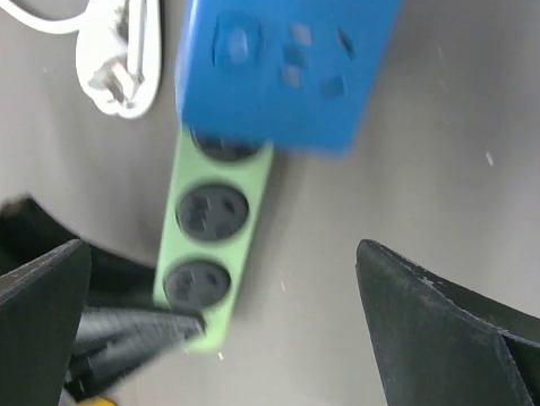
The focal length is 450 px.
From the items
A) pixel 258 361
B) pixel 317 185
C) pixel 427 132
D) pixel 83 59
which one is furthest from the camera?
pixel 258 361

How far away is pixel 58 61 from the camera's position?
0.31 metres

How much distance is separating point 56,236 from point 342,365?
179 mm

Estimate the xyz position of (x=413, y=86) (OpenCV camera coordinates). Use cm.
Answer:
(6.2, -5.0, 19.4)

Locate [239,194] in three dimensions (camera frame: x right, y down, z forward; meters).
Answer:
(-0.015, -0.004, 0.214)

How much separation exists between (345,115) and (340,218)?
0.313 ft

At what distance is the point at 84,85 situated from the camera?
261 mm

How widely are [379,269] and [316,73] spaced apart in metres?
0.06

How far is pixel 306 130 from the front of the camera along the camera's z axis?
0.463ft

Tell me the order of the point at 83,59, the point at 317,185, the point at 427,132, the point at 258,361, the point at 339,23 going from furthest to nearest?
1. the point at 258,361
2. the point at 83,59
3. the point at 317,185
4. the point at 427,132
5. the point at 339,23

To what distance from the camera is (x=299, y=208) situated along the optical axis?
239mm

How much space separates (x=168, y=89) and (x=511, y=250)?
0.20 metres

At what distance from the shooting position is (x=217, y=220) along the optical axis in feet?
0.72

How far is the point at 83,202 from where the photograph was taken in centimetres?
33.6

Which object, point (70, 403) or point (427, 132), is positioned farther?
point (70, 403)

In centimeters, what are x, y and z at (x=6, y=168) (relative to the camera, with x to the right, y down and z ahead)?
(-24.1, -3.1, 38.4)

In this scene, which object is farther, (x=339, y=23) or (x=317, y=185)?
(x=317, y=185)

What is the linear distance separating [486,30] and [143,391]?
344 millimetres

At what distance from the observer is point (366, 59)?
0.436 ft

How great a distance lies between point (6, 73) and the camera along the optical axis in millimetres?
346

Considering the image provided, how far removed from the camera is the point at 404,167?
0.20m

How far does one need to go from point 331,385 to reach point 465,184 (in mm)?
138
